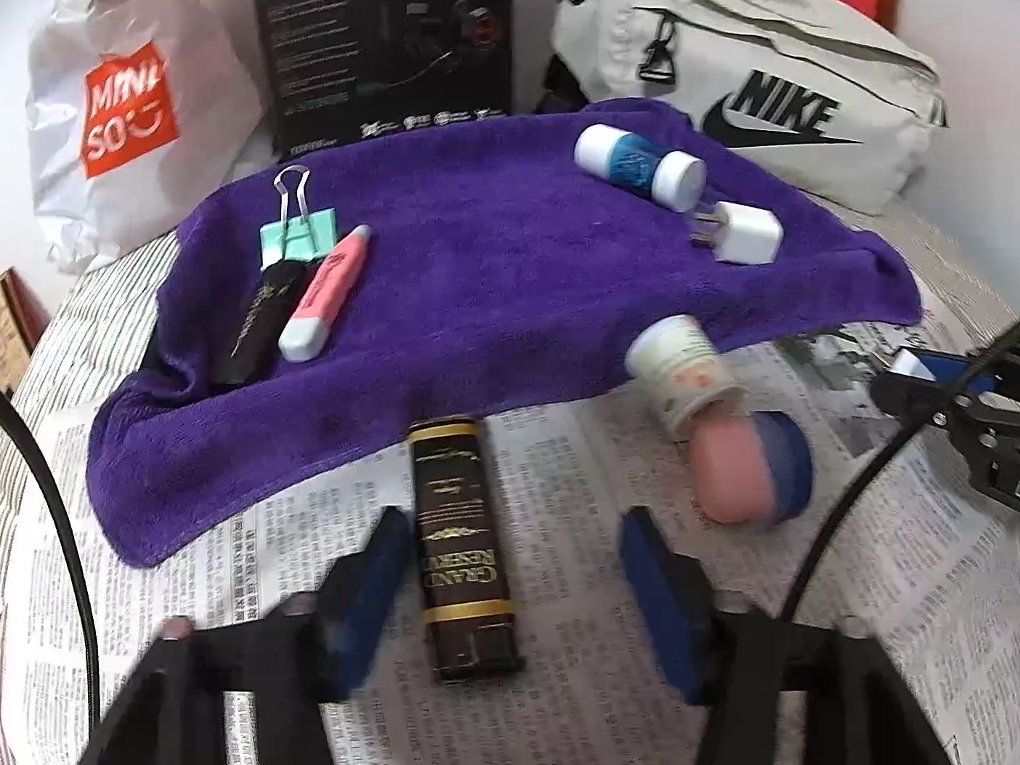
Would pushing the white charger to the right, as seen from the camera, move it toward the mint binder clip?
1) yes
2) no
2
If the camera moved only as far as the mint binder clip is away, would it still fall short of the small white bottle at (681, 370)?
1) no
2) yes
1
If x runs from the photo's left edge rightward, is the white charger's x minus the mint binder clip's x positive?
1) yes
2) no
1
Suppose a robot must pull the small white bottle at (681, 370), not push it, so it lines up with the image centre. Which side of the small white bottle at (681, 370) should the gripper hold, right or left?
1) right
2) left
2
